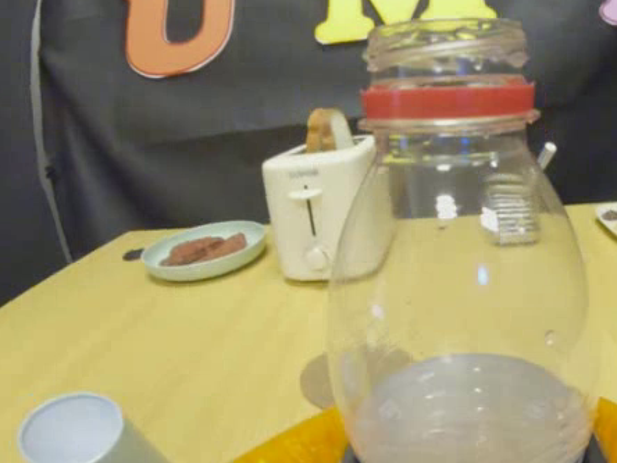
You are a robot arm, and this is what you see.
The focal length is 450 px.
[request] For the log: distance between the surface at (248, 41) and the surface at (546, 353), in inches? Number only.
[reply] 37.0
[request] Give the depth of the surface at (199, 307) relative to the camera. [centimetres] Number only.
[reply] 51.6
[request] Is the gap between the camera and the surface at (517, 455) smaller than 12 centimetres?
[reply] Yes.
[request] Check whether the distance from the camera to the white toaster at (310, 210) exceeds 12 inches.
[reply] Yes.
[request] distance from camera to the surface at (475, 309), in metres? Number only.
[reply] 0.080
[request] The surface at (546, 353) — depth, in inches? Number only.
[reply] 3.1
